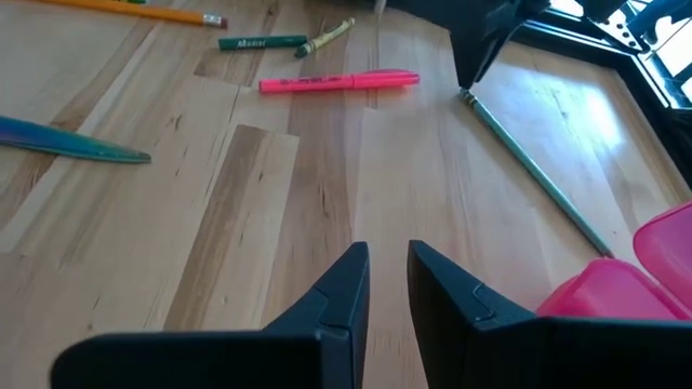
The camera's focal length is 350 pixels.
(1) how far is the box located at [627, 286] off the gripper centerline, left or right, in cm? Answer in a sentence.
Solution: The left/right gap between the gripper fingers and the box located at [627, 286] measures 14.3cm to the right.
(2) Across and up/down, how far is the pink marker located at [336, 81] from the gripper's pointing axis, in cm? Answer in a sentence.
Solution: Aligning the claw with the pink marker located at [336, 81] in the gripper's own frame takes 2.2cm to the left and 4.3cm up.
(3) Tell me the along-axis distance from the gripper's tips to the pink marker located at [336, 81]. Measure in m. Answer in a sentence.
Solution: In the pointing direction, the distance still to close between the jaws and the pink marker located at [336, 81] is 0.202m.
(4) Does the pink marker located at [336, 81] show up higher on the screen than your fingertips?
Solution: Yes.
